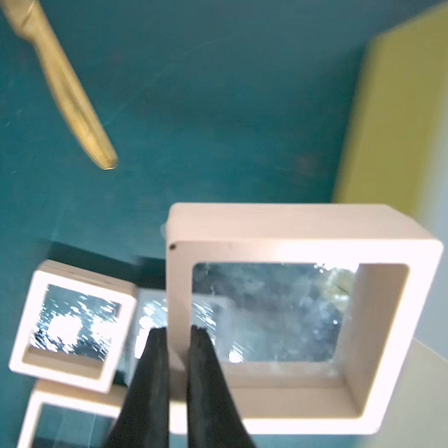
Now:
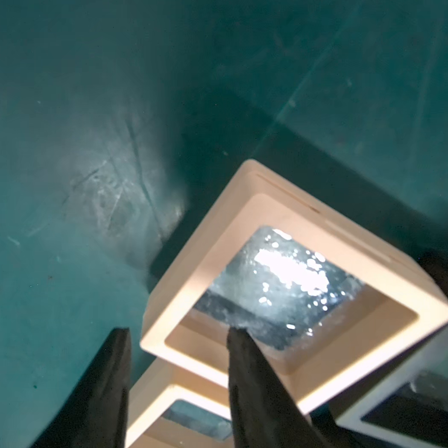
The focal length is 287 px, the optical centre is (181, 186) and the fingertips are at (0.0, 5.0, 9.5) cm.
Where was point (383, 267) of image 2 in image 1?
[98, 287]
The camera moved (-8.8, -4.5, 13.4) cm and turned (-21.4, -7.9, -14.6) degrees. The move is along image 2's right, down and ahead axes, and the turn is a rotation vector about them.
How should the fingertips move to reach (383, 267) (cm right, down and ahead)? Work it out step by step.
Match in image 1: (98, 287)
Lens distortion: small
With the camera's turn undone = (98, 287) rotated by (21.4, 7.9, 14.6) degrees = (134, 158)
Shift in x = 134 − 383 = -249 px
Pixels from centre = 134 − 181 = -47 px
Depth = (focal length × move right − pixels from centre × move ahead) / shift = (287 × (-8.8) − (-47) × 13.4) / (-249) = (-2525.6 − (-629.8)) / (-249) = -1895.8 / (-249) = 7.6 cm
Right of the camera ≈ 5.4 cm
Down from the camera ≈ 2.0 cm
From the fingertips = (right, down, depth) − fingertips = (5.4, 2.0, 7.6) − (0.0, 5.0, 9.5) = (5.4, -3.0, -1.9) cm
Would closing now pinch that exact spot? no
